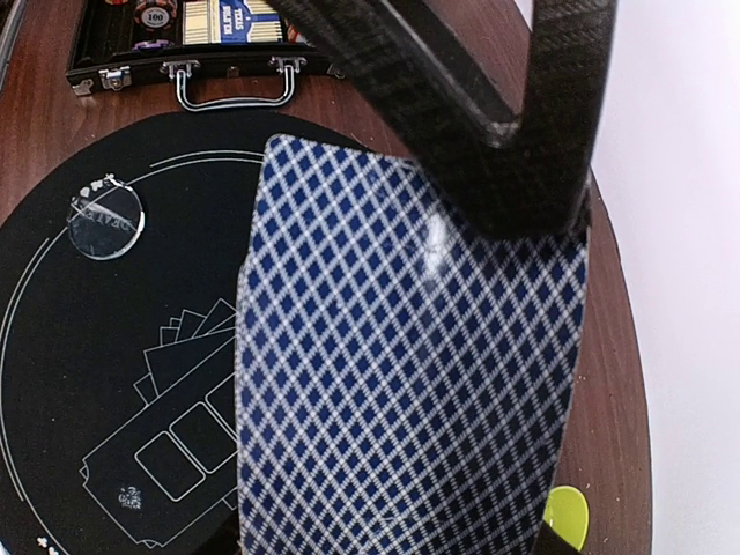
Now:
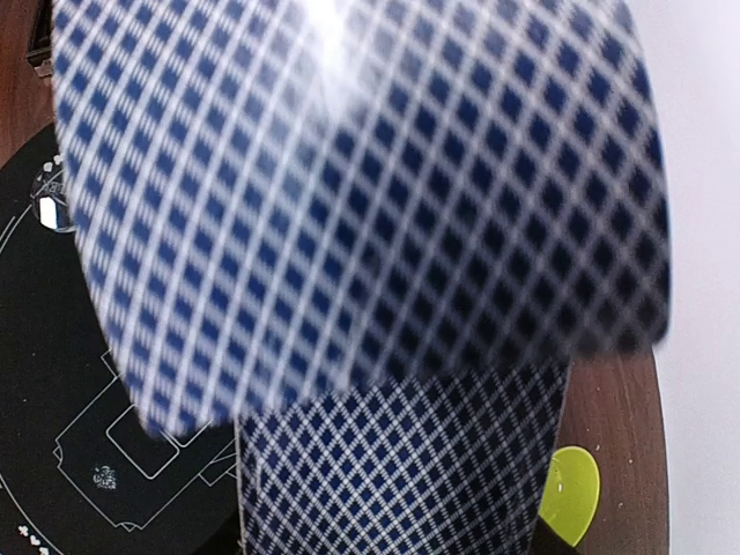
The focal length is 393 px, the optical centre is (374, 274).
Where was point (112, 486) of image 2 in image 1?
[137, 505]
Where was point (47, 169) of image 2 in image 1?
[84, 194]
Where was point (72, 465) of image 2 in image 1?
[98, 484]
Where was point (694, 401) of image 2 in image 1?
[682, 446]
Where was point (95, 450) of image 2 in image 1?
[122, 471]
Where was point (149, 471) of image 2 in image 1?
[175, 493]
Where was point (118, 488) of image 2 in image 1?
[142, 508]
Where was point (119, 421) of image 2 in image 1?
[148, 446]
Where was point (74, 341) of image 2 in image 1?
[107, 368]
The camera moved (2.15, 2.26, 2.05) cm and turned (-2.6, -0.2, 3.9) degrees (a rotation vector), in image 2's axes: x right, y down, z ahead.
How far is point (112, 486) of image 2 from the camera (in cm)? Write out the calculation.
Same point in image 1: (137, 505)
Lens distortion: too large to triangulate
Depth ≈ 20.1 cm
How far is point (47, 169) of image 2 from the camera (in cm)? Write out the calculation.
Same point in image 1: (84, 194)
Lens distortion: too large to triangulate
Depth ≈ 21.8 cm
